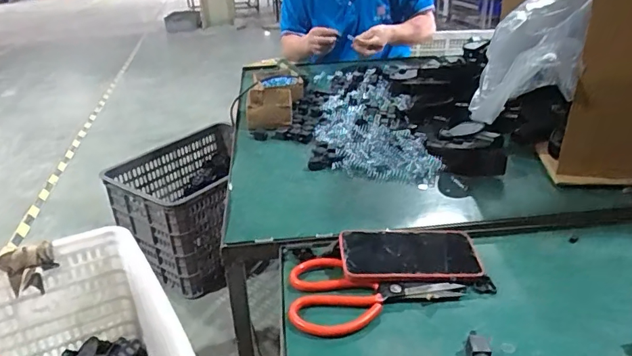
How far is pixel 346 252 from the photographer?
0.557 m

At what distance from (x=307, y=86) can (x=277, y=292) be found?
73.7 cm

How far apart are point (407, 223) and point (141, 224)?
1112mm

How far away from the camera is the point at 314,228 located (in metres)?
0.646

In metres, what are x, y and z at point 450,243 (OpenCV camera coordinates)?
(0.165, 0.081, 0.574)

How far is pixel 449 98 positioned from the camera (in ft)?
3.019

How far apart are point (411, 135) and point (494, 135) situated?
0.143 metres

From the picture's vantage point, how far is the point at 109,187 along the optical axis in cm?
153.7

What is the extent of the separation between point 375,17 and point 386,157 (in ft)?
2.124

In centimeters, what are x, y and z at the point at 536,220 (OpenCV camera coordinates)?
(29.6, 5.7, 62.8)

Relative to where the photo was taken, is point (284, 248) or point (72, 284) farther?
point (72, 284)

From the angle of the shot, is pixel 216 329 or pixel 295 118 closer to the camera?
pixel 295 118

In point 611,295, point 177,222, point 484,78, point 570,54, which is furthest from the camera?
point 177,222

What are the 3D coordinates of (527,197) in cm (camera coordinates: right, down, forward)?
(31.5, 2.9, 69.9)

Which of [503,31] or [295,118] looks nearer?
[503,31]

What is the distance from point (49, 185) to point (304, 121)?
1779mm

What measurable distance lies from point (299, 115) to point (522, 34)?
0.469 metres

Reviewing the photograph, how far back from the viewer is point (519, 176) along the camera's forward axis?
73.9 centimetres

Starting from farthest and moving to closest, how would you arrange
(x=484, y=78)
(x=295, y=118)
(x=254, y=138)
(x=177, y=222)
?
(x=177, y=222)
(x=295, y=118)
(x=254, y=138)
(x=484, y=78)

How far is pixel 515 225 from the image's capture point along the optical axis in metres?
0.621

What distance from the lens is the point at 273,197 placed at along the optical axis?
28.59 inches

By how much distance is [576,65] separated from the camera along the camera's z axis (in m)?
0.642

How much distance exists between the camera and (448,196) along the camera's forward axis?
2.338 feet
